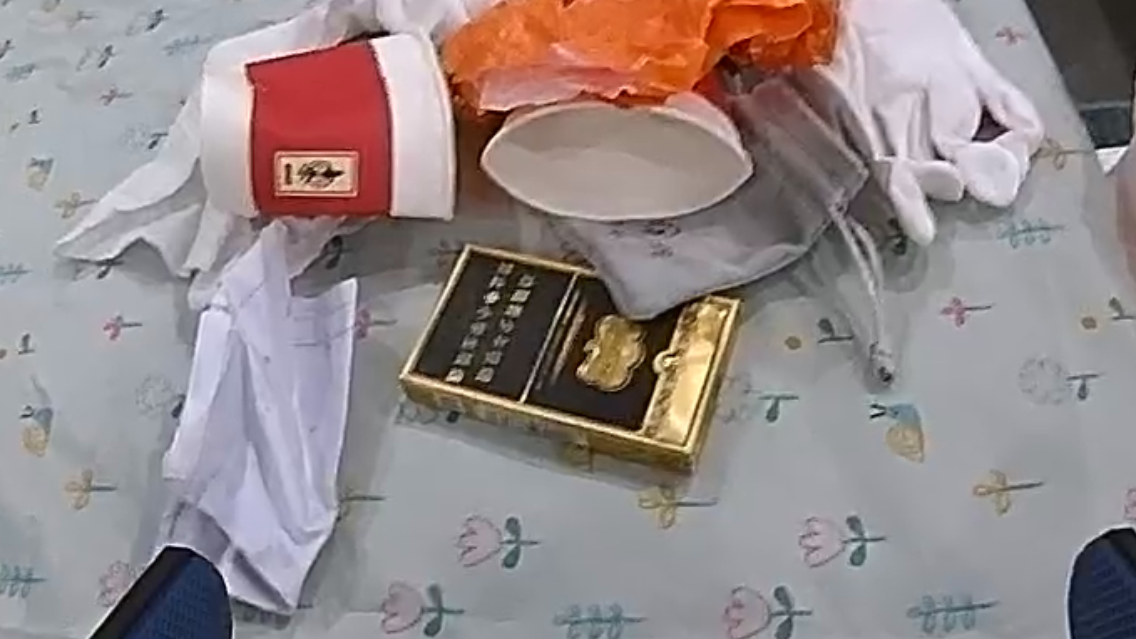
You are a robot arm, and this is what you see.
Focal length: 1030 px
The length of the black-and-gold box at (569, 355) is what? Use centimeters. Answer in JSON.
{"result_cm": 9.4}
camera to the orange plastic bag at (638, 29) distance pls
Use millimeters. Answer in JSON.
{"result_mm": 304}
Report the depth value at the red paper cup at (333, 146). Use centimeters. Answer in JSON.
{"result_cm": 32.7}
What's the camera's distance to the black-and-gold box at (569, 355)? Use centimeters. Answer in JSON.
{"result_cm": 30.7}
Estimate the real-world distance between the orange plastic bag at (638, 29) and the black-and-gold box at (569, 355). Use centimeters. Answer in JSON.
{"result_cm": 10.0}
